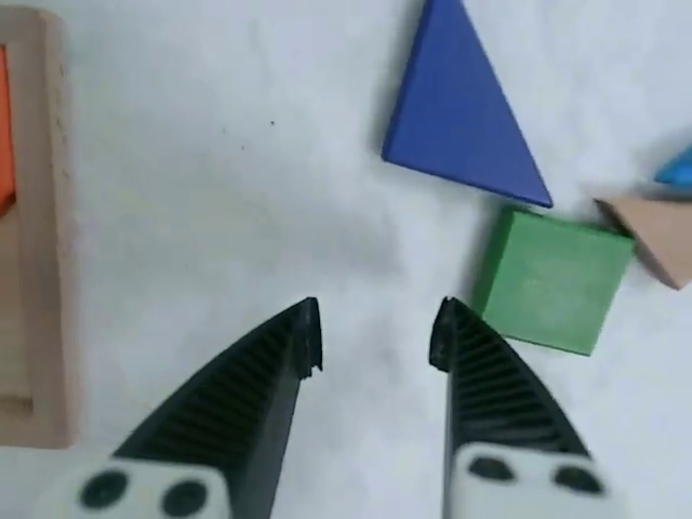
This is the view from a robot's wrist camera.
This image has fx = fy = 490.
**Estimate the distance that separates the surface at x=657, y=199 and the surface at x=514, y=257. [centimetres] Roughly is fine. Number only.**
4

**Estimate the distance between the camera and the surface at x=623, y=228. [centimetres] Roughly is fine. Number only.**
13

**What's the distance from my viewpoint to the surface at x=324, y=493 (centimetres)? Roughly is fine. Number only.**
15

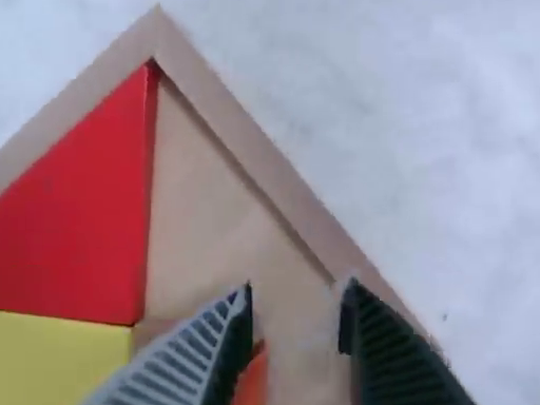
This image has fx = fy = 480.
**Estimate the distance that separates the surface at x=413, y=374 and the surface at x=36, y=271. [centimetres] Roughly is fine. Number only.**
10

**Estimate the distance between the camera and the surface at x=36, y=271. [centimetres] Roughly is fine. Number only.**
13

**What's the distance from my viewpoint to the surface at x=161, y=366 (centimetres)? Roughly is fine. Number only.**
9

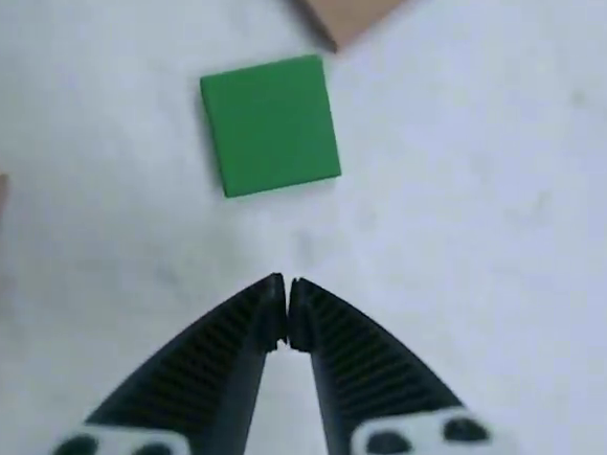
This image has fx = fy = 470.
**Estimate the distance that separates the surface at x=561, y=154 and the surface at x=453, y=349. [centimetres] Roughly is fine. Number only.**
7

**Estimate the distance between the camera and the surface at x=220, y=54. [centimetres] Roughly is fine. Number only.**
14

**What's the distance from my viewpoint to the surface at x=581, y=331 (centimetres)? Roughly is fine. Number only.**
16

